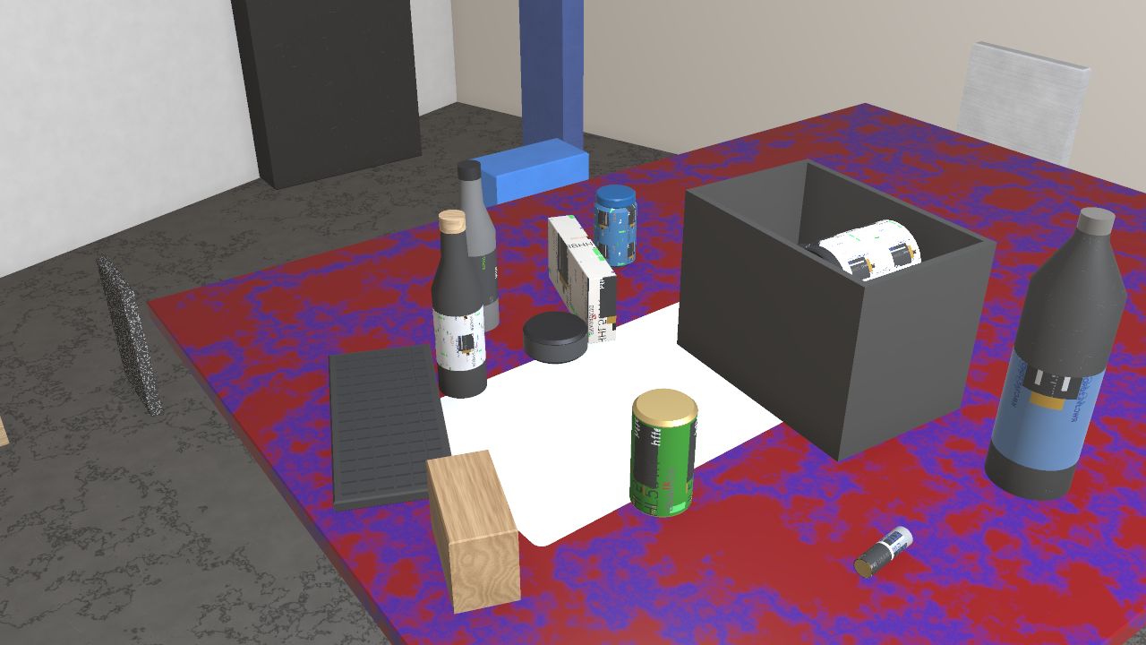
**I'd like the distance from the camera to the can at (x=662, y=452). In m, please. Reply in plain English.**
Maybe 1.03 meters.

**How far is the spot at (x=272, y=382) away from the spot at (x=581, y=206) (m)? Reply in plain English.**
0.67 meters

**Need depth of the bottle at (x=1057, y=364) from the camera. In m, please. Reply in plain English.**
1.02 meters, roughly.

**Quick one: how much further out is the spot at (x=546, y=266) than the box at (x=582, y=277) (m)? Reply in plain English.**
0.22 meters, approximately.

